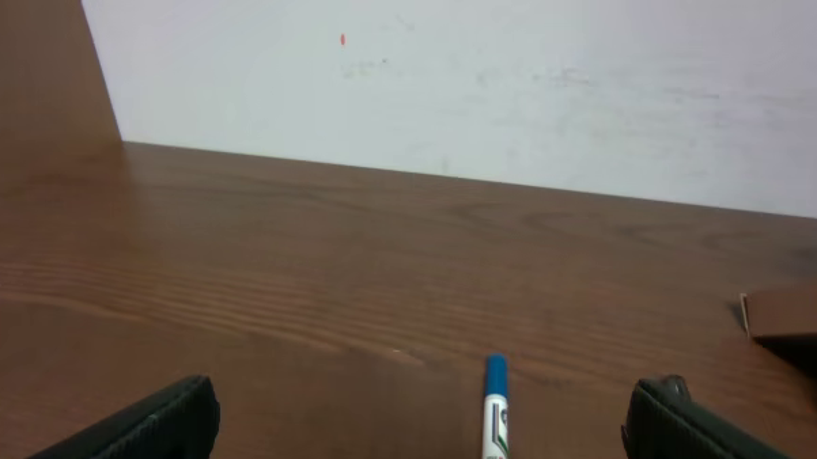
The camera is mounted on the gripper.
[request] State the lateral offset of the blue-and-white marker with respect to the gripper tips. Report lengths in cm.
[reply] Right: 4.4 cm.
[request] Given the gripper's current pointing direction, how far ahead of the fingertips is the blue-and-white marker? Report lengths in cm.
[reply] Approximately 10.4 cm.
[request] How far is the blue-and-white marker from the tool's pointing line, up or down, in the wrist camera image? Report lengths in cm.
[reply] Down: 14.3 cm.
